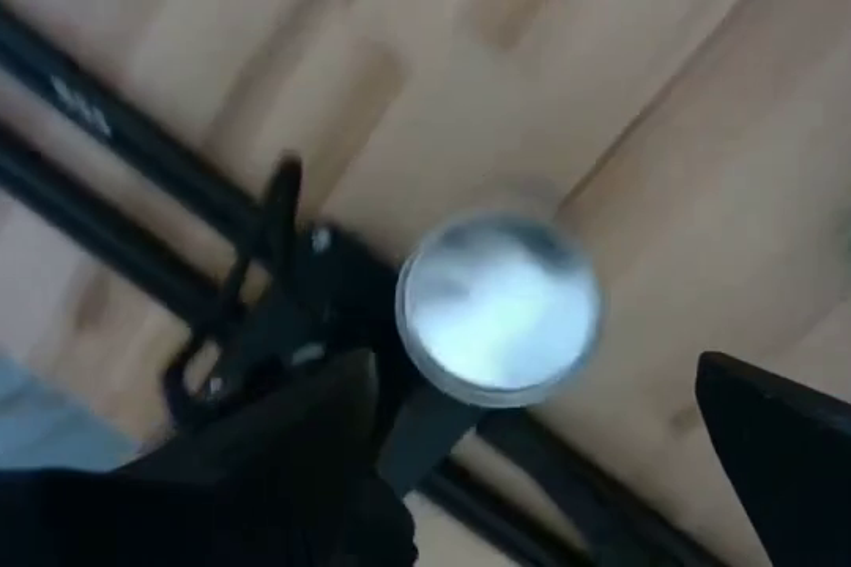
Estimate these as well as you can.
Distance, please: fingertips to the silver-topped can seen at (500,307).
Close to 2.9 inches.

